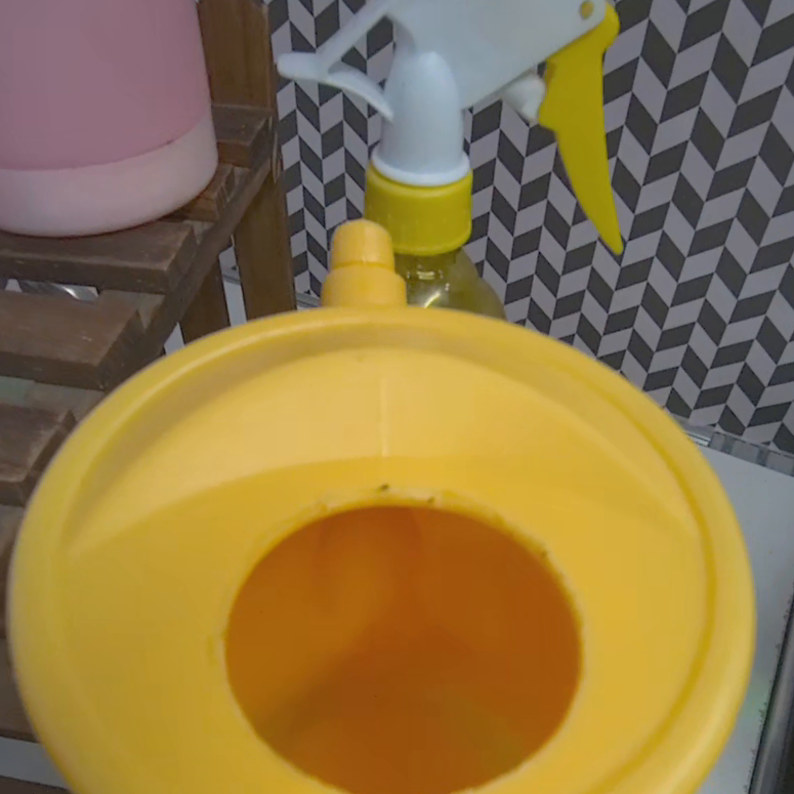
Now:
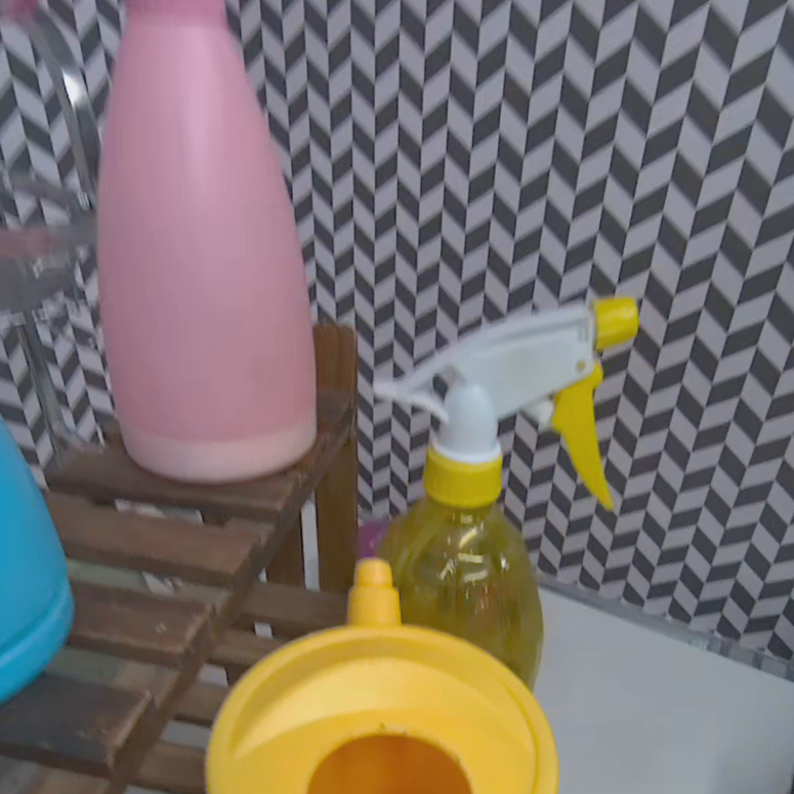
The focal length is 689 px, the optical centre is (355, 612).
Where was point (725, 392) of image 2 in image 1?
[753, 116]
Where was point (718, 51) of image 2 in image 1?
out of view
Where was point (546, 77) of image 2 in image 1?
out of view
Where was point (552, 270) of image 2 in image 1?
out of view
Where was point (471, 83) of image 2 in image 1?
out of view
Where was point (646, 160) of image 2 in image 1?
out of view
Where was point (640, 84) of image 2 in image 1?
out of view
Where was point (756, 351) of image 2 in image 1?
out of view
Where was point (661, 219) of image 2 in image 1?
out of view
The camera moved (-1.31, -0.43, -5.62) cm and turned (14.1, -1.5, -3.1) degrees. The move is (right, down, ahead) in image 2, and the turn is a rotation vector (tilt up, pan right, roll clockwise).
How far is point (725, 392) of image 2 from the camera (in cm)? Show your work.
In image 1: (753, 116)
Lens distortion: small, but non-square pixels can throw off triangulation
Estimated depth ≈ 58.4 cm
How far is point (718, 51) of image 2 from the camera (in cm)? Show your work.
In image 1: out of view, so can't triangulate
Estimated depth ≈ 47.2 cm
